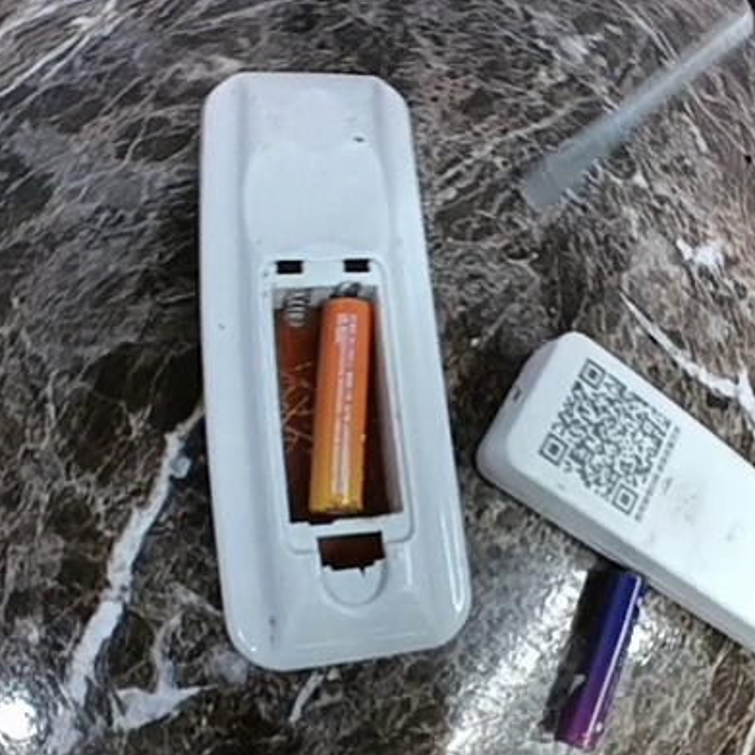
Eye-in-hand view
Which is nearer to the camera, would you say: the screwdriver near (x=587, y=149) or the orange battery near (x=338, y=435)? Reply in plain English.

The screwdriver near (x=587, y=149) and the orange battery near (x=338, y=435) differ in depth, and the closer of them is the orange battery.

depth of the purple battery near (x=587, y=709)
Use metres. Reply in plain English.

Relative to the camera, the purple battery near (x=587, y=709) sits at a depth of 0.144 m.

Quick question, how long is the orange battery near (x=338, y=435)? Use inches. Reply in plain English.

Measured along its longest side, the orange battery near (x=338, y=435) is about 1.7 in.

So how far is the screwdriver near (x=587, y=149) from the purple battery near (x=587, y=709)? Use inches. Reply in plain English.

A straight line from the screwdriver near (x=587, y=149) to the purple battery near (x=587, y=709) would be 6.0 in long.

